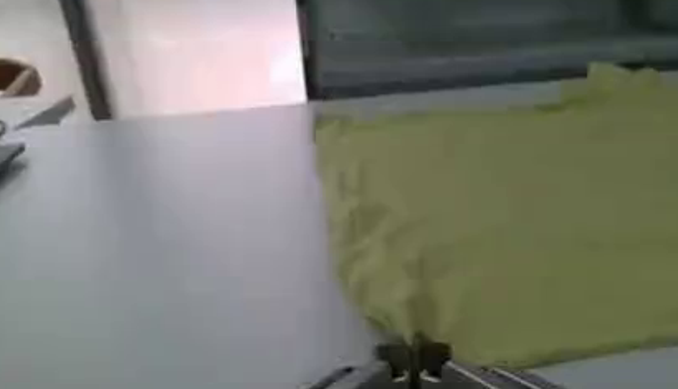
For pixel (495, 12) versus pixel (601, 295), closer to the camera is pixel (601, 295).
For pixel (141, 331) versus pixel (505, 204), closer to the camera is pixel (141, 331).
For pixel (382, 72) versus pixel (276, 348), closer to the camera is pixel (276, 348).
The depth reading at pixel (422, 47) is 136.7 centimetres.
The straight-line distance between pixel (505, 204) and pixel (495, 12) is 131.4 centimetres.
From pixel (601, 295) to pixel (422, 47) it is 118.4 centimetres.
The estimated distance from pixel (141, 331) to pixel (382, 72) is 101.2 centimetres.
